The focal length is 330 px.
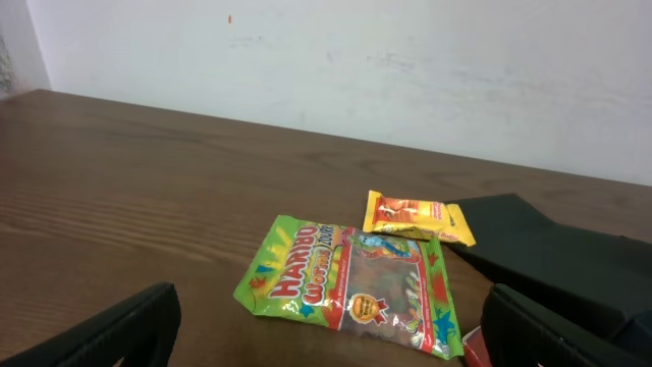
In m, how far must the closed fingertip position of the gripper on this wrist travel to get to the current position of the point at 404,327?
0.198

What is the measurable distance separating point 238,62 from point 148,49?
0.158 m

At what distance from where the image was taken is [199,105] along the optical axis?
608mm

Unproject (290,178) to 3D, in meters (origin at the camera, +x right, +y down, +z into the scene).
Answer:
(-0.053, -0.007, 0.466)

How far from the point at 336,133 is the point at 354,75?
10.8 cm

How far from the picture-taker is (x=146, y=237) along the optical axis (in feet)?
1.090

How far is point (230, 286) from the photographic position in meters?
0.296

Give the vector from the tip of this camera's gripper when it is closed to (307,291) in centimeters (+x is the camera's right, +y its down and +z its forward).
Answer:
(-1.7, 5.8, 18.8)

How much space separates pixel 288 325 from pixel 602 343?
9.51 inches

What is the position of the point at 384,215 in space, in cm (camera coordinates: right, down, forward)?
(6.4, 3.6, 38.2)

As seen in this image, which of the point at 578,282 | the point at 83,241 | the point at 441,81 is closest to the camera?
the point at 578,282

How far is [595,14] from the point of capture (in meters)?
0.487

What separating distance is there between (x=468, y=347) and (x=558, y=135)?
491 mm

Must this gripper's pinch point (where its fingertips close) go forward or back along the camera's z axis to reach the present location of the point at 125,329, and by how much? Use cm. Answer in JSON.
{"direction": "back", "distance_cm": 2.3}

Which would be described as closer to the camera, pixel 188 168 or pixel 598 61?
pixel 188 168

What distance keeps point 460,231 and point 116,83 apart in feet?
2.060

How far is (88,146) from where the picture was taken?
0.466m

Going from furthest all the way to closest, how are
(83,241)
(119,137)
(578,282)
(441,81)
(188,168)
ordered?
1. (441,81)
2. (119,137)
3. (188,168)
4. (83,241)
5. (578,282)

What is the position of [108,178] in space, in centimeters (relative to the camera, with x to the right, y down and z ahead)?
(-27.3, -0.6, 40.7)

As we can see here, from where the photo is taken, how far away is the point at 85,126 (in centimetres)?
51.1

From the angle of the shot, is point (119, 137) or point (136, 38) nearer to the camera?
point (119, 137)

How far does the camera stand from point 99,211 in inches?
13.96

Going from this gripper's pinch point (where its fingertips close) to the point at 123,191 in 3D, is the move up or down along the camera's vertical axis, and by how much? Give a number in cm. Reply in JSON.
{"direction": "up", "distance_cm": 2.5}

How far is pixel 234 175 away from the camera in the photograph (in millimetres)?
451

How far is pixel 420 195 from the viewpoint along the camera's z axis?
477 millimetres

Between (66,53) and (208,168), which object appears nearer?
(208,168)

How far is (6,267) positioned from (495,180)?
62.0 cm
